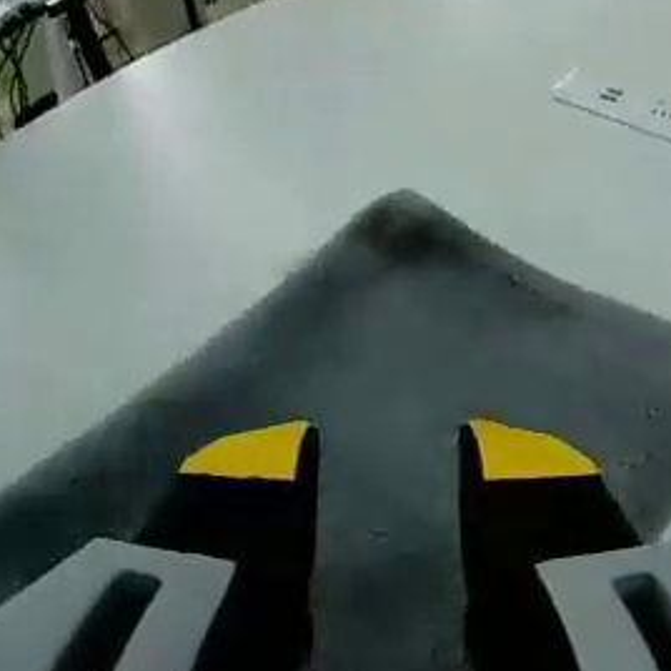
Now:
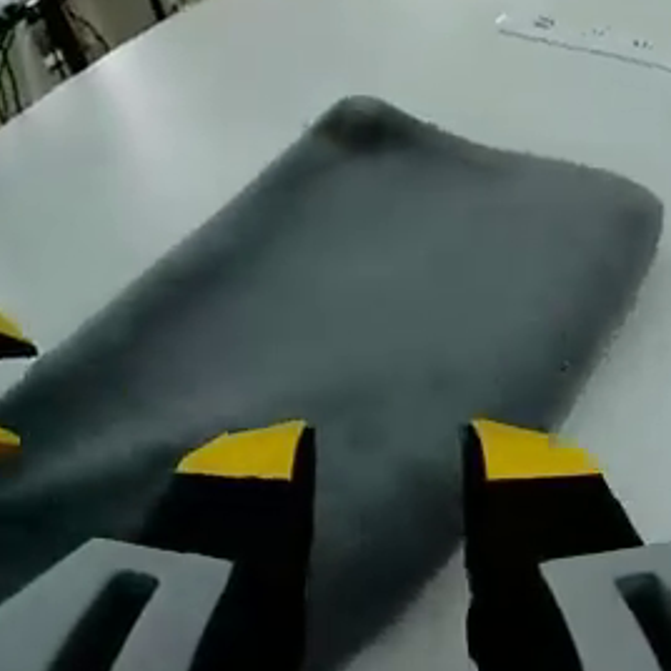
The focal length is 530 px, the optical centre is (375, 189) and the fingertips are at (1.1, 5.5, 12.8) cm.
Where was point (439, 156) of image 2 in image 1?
[493, 279]
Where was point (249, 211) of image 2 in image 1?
[269, 328]
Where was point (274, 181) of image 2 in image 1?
[300, 294]
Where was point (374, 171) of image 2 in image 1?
[416, 290]
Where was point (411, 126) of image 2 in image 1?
[464, 238]
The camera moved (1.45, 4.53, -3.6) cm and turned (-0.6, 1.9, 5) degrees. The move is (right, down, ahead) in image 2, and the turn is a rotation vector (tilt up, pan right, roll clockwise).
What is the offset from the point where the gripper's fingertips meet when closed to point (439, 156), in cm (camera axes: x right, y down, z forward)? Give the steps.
Match in image 1: (493, 279)
Lens distortion: small
Corrected for the turn = (493, 279) rotated by (0.6, -1.9, -5) degrees = (482, 263)
Parallax in y = 263 - 156 = 107 px
Pixels from centre = 263 - 189 = 74 px
Depth = (focal length * move down - pixels from centre * move ahead) / parallax = (530 * 4.53 - 74 * (-3.6)) / 107 = (2400.9 - (-266.4)) / 107 = 2667.3 / 107 = 24.9 cm
Right of the camera = (x - centre x) * depth / focal length = (439 - 375) * 24.9 / 530 = 3.0 cm
Down from the camera = (y - centre y) * depth / focal length = (156 - 189) * 24.9 / 530 = -1.6 cm
From the fingertips = (right, down, depth) - fingertips = (3.0, -1.6, 24.9) - (1.1, 5.5, 12.8) = (1.9, -7.1, 12.1) cm
Between the fingers? no
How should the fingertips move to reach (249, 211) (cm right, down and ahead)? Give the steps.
Match in image 1: (269, 328)
Lens distortion: small
Corrected for the turn = (269, 328) rotated by (0.6, -1.9, -5) degrees = (263, 333)
Parallax in y = 333 - 211 = 122 px
Pixels from centre = 333 - 189 = 144 px
Depth = (focal length * move down - pixels from centre * move ahead) / parallax = (530 * 4.53 - 144 * (-3.6)) / 122 = (2400.9 - (-518.4)) / 122 = 2919.3 / 122 = 23.9 cm
Right of the camera = (x - centre x) * depth / focal length = (249 - 375) * 23.9 / 530 = -5.7 cm
Down from the camera = (y - centre y) * depth / focal length = (211 - 189) * 23.9 / 530 = 1.0 cm
From the fingertips = (right, down, depth) - fingertips = (-5.7, 1.0, 23.9) - (1.1, 5.5, 12.8) = (-6.8, -4.5, 11.1) cm
Between the fingers? no
